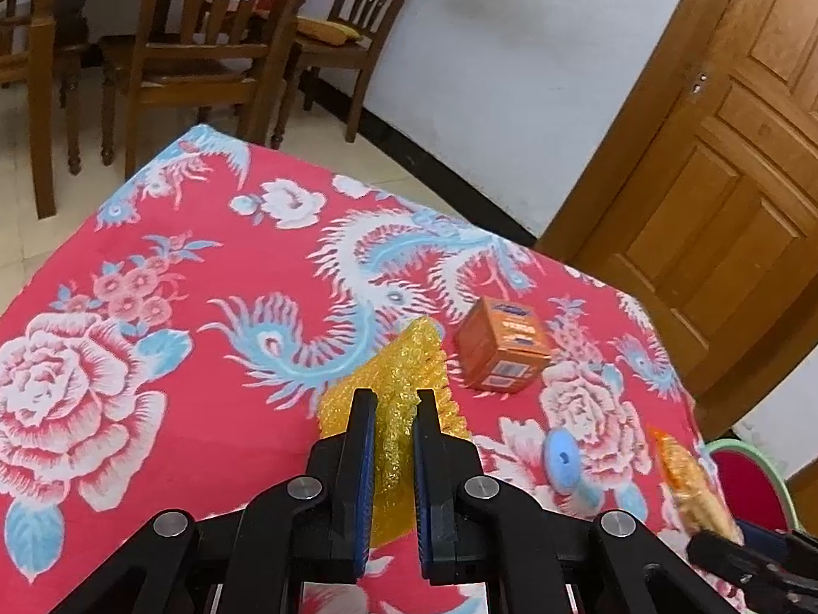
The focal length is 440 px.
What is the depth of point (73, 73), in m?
0.841
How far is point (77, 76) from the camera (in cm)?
86.6
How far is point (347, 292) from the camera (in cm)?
31.0
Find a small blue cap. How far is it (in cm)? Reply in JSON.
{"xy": [562, 455], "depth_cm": 26.6}
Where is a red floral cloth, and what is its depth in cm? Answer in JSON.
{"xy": [165, 359], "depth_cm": 21.6}
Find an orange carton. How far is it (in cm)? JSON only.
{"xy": [503, 346], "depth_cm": 26.0}
